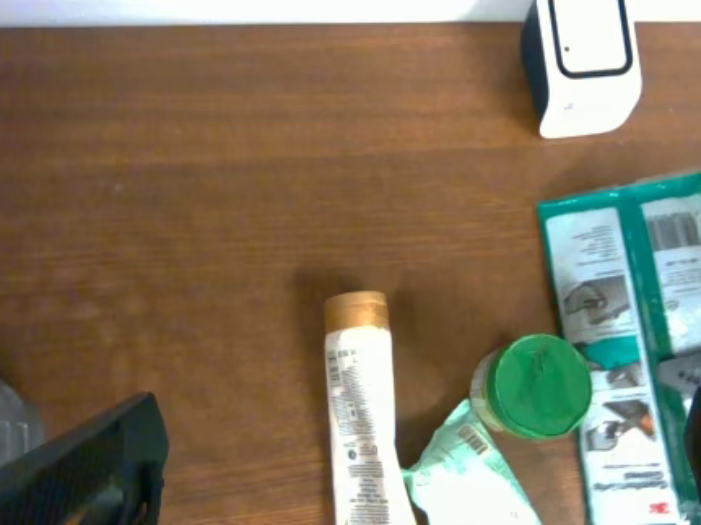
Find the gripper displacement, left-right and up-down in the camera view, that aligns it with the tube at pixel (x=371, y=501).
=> 0.04 m left; 0.24 m down.
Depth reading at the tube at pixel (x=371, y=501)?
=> Approximately 0.35 m.
